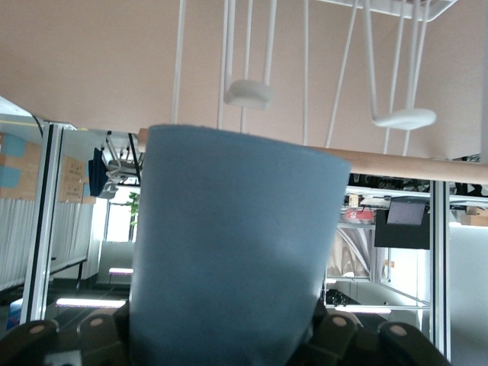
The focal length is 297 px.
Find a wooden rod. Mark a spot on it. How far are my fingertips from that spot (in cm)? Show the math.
Where the fingertips would meet: pixel (227, 298), depth ≈ 16.4 cm
Wooden rod: pixel (404, 162), depth ≈ 18.2 cm
Forward = object depth - fingertip depth = 18.2 - 16.4 = 1.8 cm
Right of the fingertips ≈ 10.8 cm
Down from the fingertips ≈ -7.7 cm
Straight-line distance = √(forward² + right² + down²) = √(1.8² + 10.8² + (-7.7)²) = 13.4 cm
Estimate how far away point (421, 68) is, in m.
0.396
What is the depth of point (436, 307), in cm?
96.1
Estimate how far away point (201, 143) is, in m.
0.093
